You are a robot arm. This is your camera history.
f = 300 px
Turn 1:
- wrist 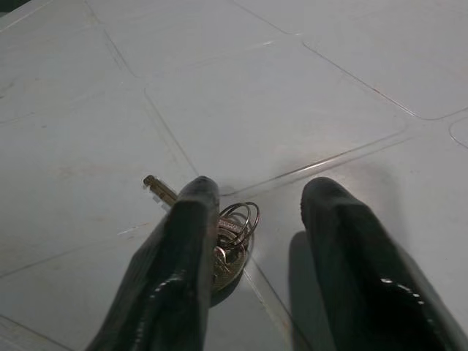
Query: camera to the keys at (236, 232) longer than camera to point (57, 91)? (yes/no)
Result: no
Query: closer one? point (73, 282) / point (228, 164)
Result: point (73, 282)
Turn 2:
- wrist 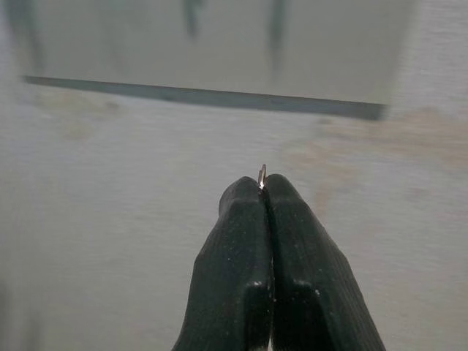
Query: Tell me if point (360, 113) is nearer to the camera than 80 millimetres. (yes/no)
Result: no
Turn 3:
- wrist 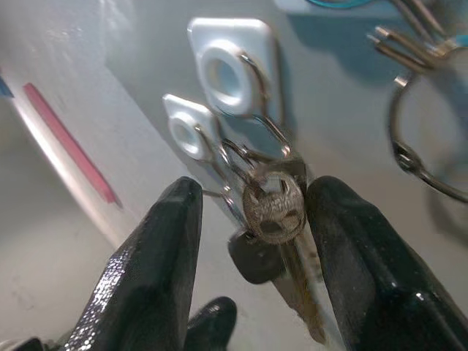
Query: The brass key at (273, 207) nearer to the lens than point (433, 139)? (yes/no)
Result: no
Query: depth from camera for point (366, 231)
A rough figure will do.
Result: 67 millimetres
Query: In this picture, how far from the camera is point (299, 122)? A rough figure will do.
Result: 106 millimetres
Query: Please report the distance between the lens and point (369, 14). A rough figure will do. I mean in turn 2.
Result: 157 millimetres
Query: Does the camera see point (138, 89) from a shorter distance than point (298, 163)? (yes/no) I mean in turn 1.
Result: no
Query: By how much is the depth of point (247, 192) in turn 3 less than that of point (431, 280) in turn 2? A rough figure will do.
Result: 116 millimetres
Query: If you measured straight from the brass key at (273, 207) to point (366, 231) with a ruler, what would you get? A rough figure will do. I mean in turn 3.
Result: 37 millimetres
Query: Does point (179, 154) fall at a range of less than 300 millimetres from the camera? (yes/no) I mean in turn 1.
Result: yes
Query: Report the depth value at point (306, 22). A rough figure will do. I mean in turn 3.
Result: 82 millimetres
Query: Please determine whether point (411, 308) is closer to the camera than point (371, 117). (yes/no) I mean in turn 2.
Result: no
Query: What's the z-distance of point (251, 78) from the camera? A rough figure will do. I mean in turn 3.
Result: 102 millimetres
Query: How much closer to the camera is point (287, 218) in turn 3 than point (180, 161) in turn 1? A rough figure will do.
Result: 49 millimetres
